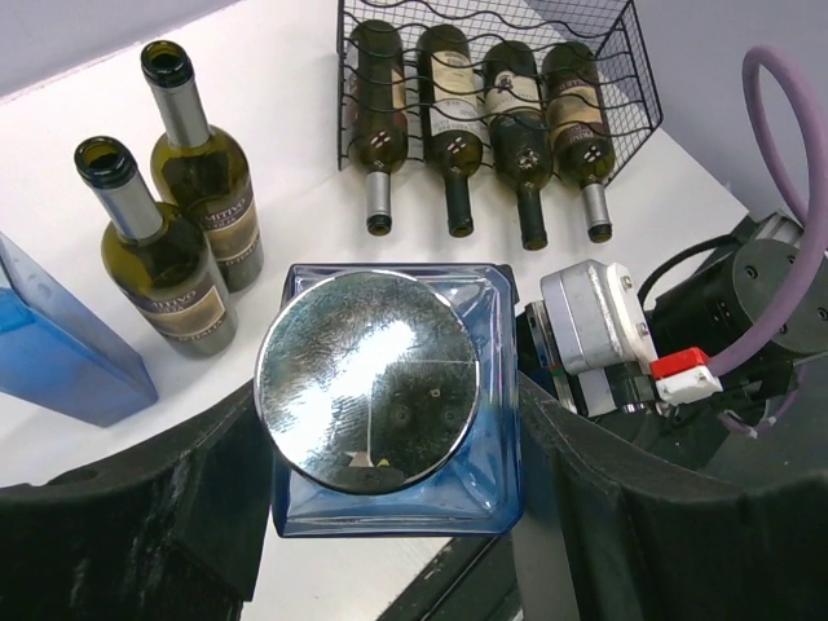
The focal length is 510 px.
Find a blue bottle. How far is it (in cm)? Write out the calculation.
Pixel: (65, 362)
Opposite edges: (10, 394), (85, 308)
Apparent span = √((85 - 10)² + (394 - 308)²) = 114 px
Real span ≈ 7.5 cm
Distance from the camera = focal length × real span / apparent span = 510 × 7.5 / 114 = 33.6 cm
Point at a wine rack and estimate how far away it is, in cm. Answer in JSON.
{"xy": [604, 25], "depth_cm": 77.1}
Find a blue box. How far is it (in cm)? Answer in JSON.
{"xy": [472, 497], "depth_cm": 10.8}
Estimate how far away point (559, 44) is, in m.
0.71
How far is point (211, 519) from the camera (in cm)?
9.0
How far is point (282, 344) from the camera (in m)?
0.10
